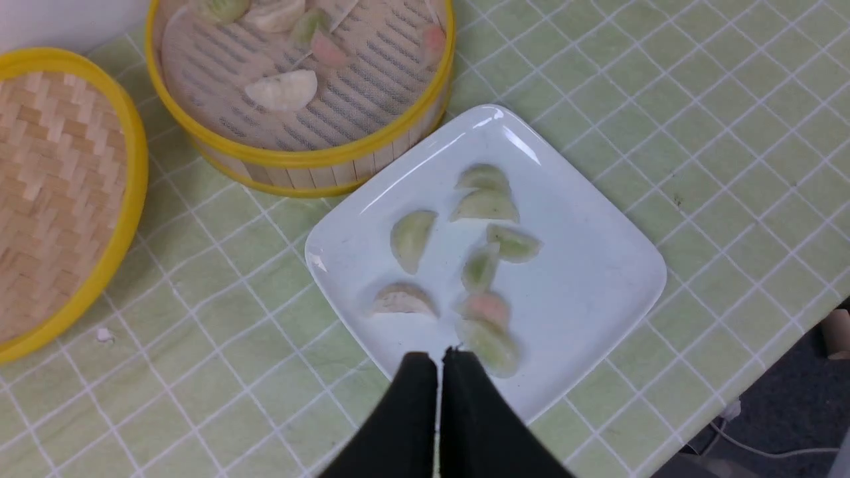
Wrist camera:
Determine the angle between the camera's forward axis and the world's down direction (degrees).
20

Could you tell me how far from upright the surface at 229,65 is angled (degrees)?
82

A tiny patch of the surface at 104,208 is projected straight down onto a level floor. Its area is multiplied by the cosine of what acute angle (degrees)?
33

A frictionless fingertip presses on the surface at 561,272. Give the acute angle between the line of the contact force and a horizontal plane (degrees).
89

